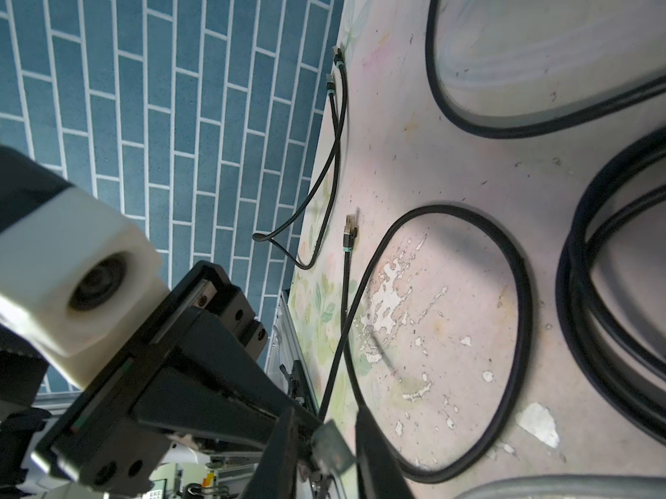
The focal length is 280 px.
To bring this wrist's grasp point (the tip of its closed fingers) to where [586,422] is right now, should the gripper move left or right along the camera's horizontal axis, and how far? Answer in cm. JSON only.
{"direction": "right", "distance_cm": 11.9}

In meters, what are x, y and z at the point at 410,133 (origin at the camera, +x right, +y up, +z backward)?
(0.073, 0.101, -0.271)

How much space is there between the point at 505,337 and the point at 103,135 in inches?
24.38

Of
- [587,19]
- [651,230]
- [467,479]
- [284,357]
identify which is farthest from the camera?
[284,357]

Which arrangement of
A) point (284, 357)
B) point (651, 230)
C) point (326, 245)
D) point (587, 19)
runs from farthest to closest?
point (284, 357) → point (326, 245) → point (587, 19) → point (651, 230)

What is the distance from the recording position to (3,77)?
0.41 metres

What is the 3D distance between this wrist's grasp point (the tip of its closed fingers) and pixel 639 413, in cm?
12.7

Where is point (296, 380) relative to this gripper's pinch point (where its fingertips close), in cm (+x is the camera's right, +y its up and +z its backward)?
(-5.9, -16.3, -39.1)

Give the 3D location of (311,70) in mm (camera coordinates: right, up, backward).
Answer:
(-42, 314, -540)

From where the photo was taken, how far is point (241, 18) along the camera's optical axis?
475 millimetres

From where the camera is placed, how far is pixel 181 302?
128 millimetres

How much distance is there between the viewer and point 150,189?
521 millimetres

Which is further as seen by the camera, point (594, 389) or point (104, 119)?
point (104, 119)

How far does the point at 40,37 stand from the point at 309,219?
0.47 m

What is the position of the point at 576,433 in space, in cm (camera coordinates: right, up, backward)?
(11.3, -8.0, -13.1)

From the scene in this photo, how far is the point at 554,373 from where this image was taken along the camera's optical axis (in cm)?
14.2

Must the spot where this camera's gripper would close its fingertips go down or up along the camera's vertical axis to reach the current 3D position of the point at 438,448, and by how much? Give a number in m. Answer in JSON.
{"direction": "down", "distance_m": 0.082}

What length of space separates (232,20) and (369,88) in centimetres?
29.3

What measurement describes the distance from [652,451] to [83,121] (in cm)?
68.8

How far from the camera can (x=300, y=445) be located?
0.304ft

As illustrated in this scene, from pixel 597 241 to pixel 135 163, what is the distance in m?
0.62

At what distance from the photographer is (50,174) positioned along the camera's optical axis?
6.8cm

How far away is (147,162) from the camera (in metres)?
0.50

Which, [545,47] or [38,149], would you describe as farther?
[38,149]

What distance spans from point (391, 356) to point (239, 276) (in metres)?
0.47

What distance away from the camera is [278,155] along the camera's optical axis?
1.892 ft
